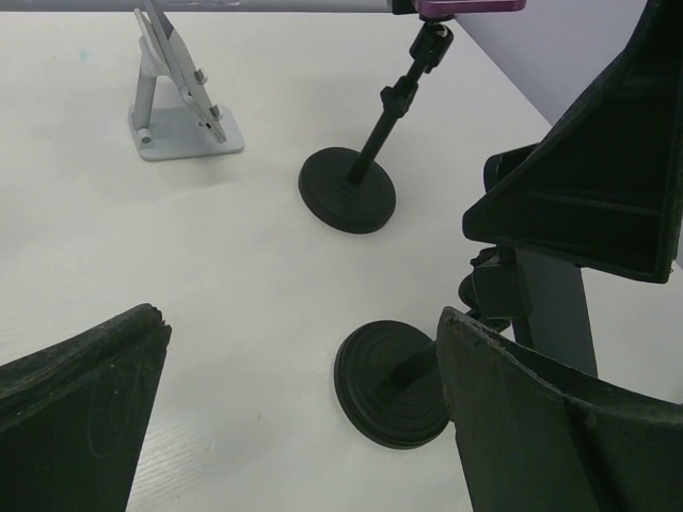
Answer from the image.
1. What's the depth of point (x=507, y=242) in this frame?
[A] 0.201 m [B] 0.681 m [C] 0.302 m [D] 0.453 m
A
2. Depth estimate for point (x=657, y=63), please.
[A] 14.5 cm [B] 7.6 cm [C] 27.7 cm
A
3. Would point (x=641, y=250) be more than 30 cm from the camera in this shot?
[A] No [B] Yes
A
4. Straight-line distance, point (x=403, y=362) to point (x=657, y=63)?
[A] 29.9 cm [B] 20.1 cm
A
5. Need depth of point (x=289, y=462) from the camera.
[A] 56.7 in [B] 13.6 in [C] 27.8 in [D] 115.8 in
B
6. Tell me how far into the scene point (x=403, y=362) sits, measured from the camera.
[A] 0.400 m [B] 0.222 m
A
